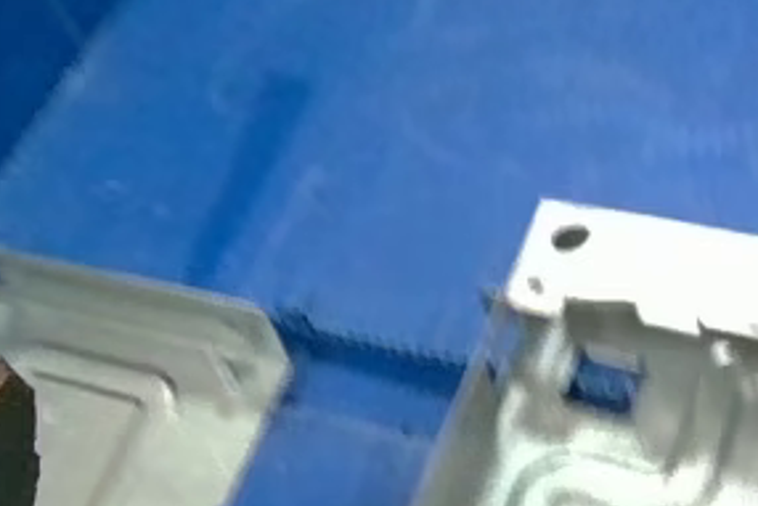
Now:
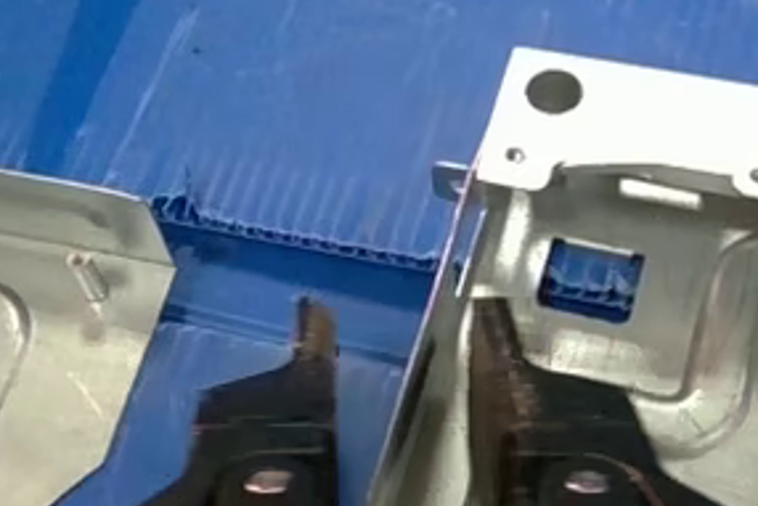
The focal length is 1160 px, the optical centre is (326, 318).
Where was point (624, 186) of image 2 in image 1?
[630, 312]
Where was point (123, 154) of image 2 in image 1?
[257, 273]
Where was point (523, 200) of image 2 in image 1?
[557, 320]
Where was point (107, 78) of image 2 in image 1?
[250, 216]
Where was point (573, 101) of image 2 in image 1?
[583, 248]
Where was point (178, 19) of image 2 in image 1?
[308, 172]
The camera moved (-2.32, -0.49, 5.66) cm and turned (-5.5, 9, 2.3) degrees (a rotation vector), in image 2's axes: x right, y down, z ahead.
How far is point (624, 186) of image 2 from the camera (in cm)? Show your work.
Same point in image 1: (630, 312)
Lens distortion: small
Corrected for the turn = (630, 312) rotated by (5.5, -9, -2.3) degrees = (440, 193)
Shift in x = 440 - 624 = -184 px
Pixels from centre = 440 - 326 = 114 px
Depth = (focal length * move right - pixels from centre * move ahead) / shift = (1160 * (-2.32) - 114 * 5.66) / (-184) = (-2691.2 - 645.24) / (-184) = -3336.44 / (-184) = 18.1 cm
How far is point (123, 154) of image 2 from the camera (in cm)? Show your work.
Same point in image 1: (257, 273)
Lens distortion: small
Corrected for the turn = (257, 273) rotated by (5.5, -9, -2.3) degrees = (65, 165)
Shift in x = 65 - 123 = -58 px
Pixels from centre = 65 - 326 = -261 px
Depth = (focal length * move right - pixels from centre * move ahead) / shift = (1160 * (-2.32) - (-261) * 5.66) / (-58) = (-2691.2 - (-1477.26)) / (-58) = -1213.94 / (-58) = 20.9 cm
